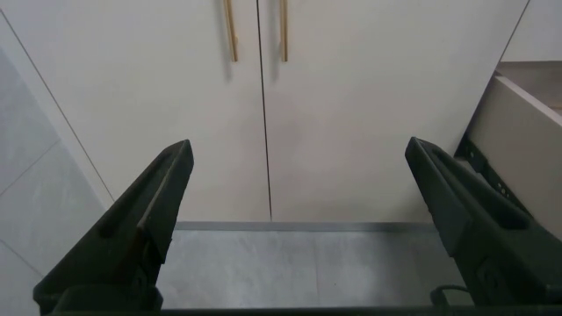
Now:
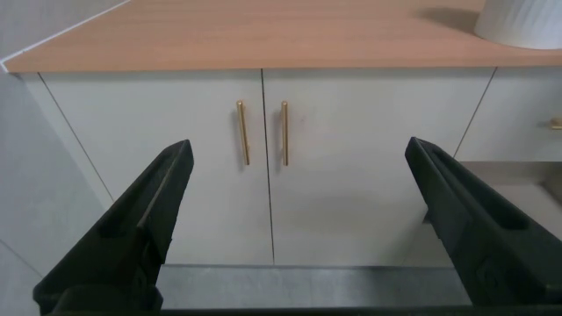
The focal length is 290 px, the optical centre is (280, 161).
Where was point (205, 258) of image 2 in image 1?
[189, 212]
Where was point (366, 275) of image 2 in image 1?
[379, 237]
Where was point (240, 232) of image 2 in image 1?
[230, 174]
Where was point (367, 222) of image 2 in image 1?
[383, 159]
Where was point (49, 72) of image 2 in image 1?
out of view
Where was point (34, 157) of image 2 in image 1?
out of view
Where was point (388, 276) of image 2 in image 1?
[404, 238]
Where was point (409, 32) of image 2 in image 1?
out of view
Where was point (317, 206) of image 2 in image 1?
[323, 135]
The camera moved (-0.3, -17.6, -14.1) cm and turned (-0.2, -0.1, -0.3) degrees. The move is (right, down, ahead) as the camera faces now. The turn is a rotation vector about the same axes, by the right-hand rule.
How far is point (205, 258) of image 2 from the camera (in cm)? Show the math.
Match in image 1: (189, 212)
Lens distortion: small
Without the rotation = (189, 212) rotated by (0.2, 0.1, 0.3) degrees = (189, 210)
Shift in y = 210 - 258 = -48 px
Pixels from centre = 210 - 161 = 49 px
Depth = (focal length * move down - pixels from centre * move ahead) / shift = (290 * (-17.6) - 49 * (-14.1)) / (-48) = (-5104 - (-690.9)) / (-48) = -4413.1 / (-48) = 91.9 cm
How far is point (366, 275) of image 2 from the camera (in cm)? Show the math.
Match in image 1: (379, 237)
Lens distortion: small
Without the rotation = (379, 237) rotated by (0.2, 0.1, 0.3) degrees = (379, 236)
Shift in y = 236 - 275 = -39 px
Pixels from centre = 236 - 161 = 75 px
Depth = (focal length * move down - pixels from centre * move ahead) / shift = (290 * (-17.6) - 75 * (-14.1)) / (-39) = (-5104 - (-1057.5)) / (-39) = -4046.5 / (-39) = 103.8 cm
